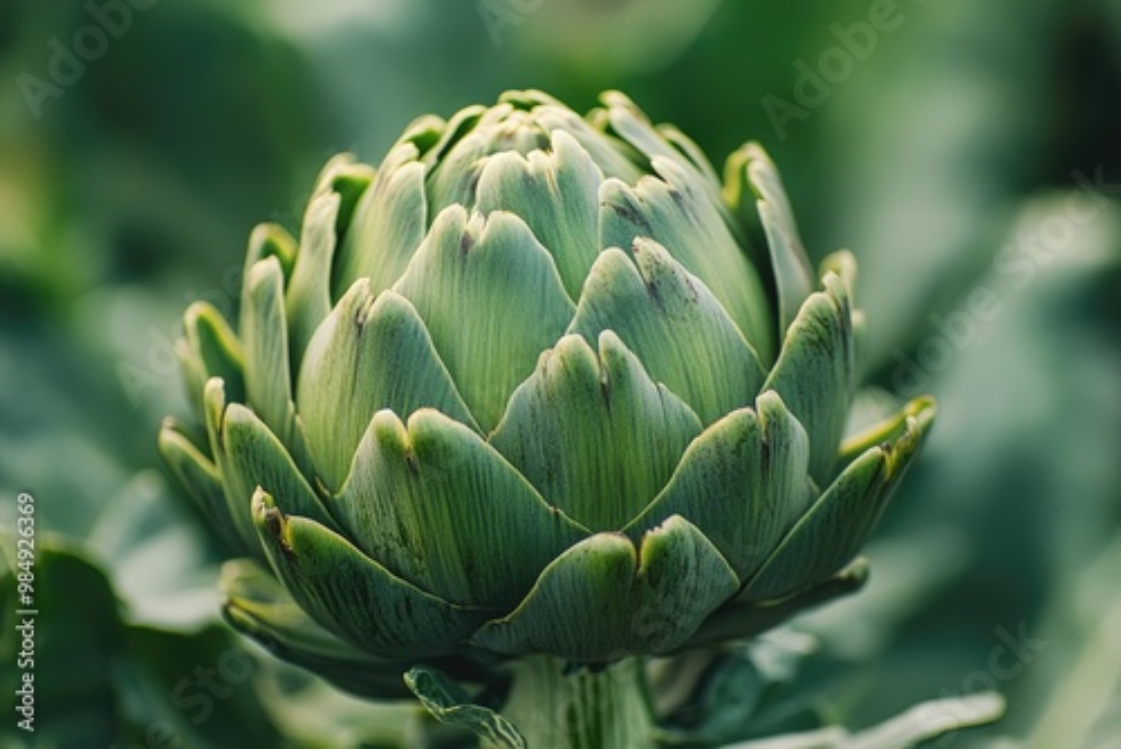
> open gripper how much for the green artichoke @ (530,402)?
I'd put it at 10.5 cm.
